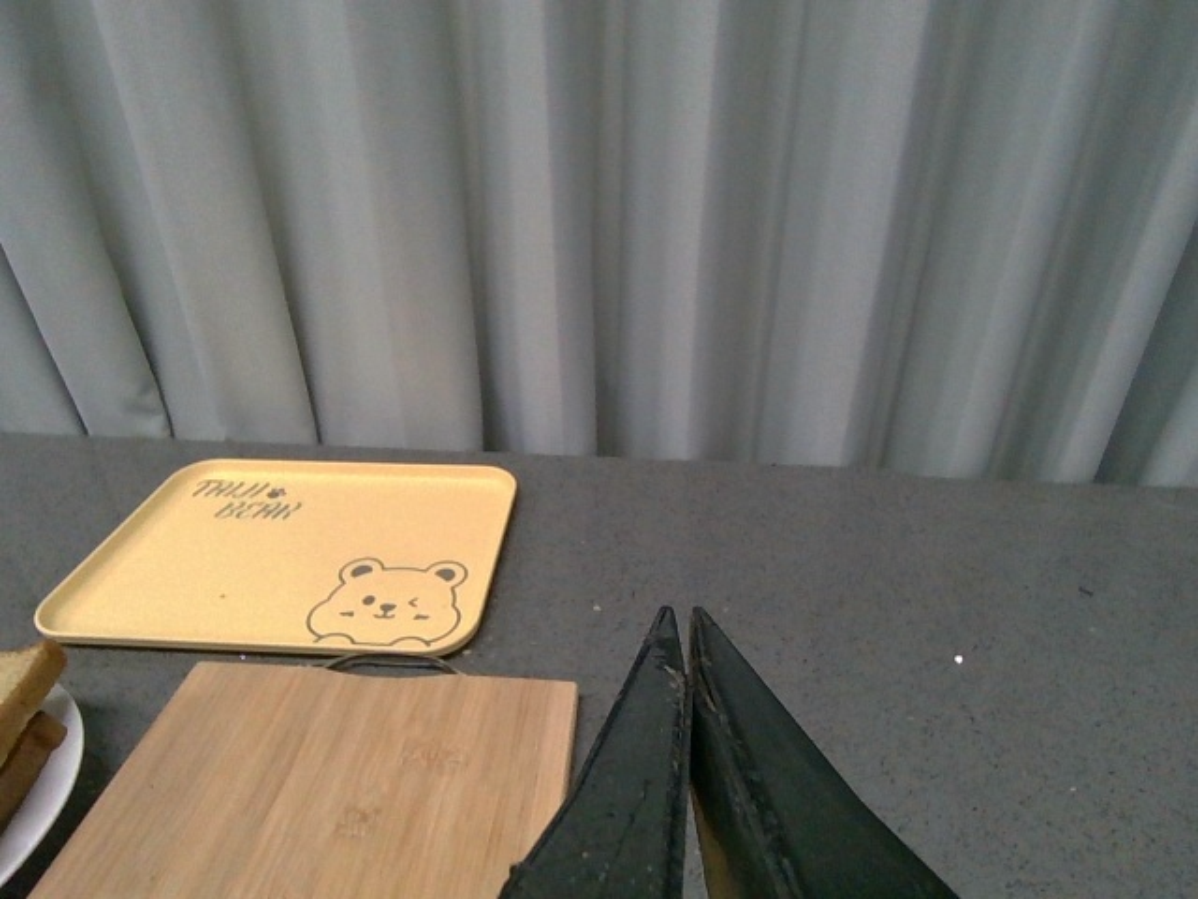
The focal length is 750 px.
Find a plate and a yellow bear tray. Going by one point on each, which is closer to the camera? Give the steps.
Plate: at (43, 804), depth ≈ 36.8 cm
Yellow bear tray: at (272, 557), depth ≈ 58.0 cm
Compare the depths: 36.8 < 58.0
Answer: plate
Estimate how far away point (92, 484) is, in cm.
68.0
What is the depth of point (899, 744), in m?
0.425
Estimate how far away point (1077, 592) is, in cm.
54.1
